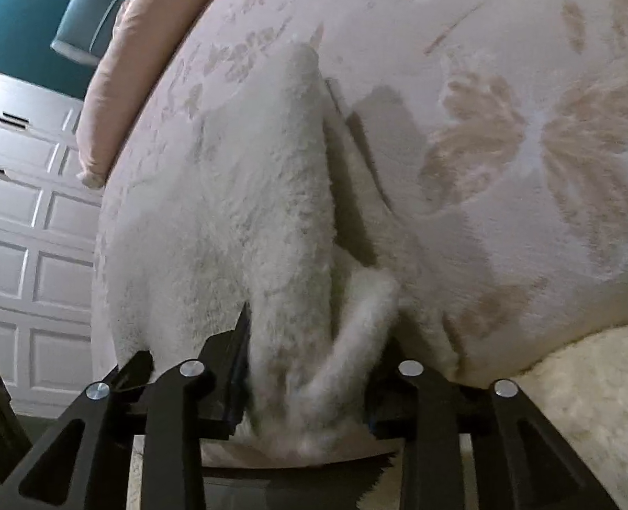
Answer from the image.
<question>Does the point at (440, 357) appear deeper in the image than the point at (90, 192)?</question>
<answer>No</answer>
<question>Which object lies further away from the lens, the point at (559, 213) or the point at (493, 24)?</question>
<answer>The point at (493, 24)</answer>
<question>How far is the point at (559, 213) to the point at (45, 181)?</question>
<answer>215 centimetres</answer>
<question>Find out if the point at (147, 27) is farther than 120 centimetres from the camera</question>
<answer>No</answer>
